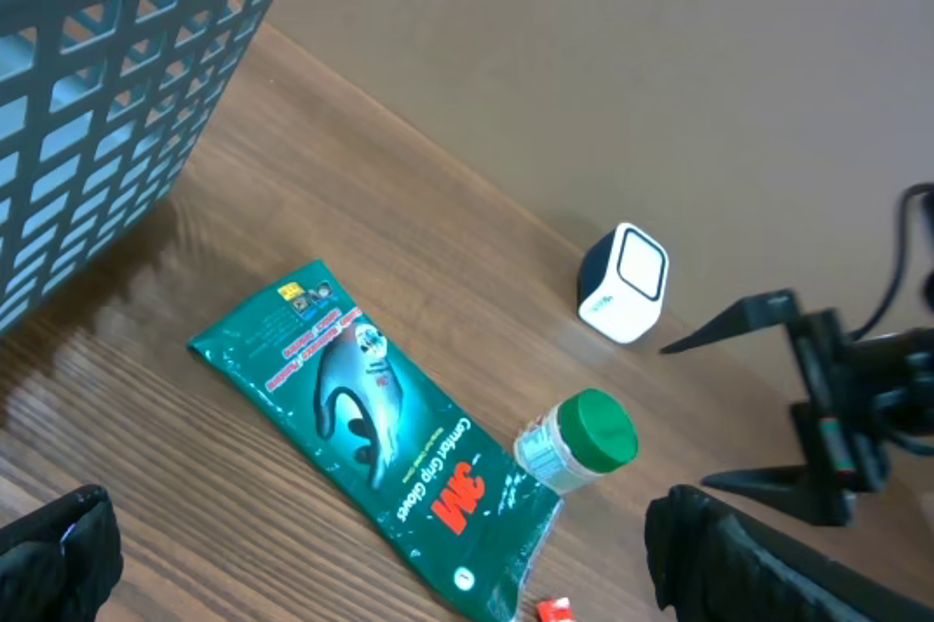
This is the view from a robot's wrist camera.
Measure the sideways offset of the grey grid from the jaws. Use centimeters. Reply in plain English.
That's 17.6 cm to the left.
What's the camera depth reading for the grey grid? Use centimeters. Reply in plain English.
Close to 26.9 cm.
